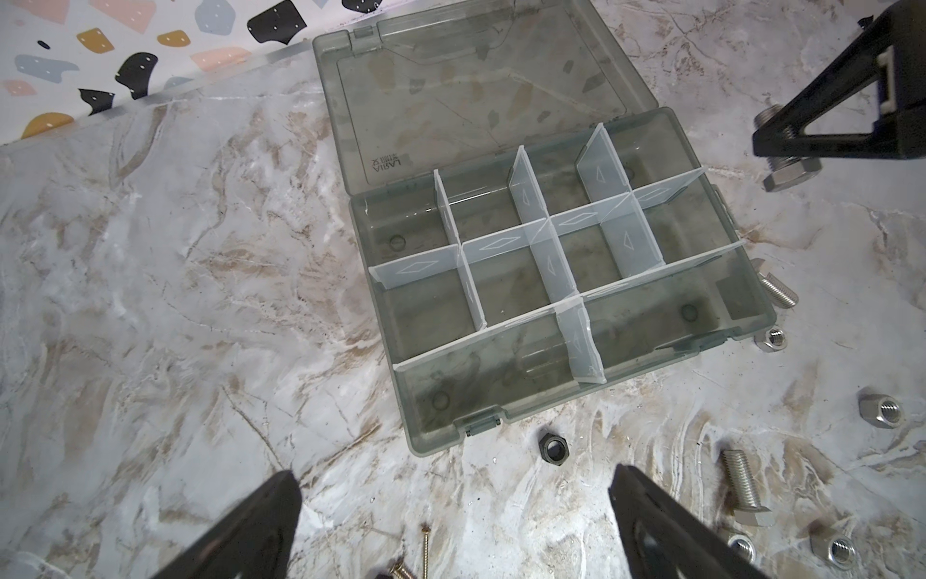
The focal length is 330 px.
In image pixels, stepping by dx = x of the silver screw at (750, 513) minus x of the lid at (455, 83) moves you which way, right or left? right
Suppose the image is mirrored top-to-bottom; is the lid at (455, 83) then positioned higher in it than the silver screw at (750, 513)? no
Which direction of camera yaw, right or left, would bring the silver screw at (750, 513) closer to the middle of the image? right
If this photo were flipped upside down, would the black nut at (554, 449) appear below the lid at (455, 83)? no
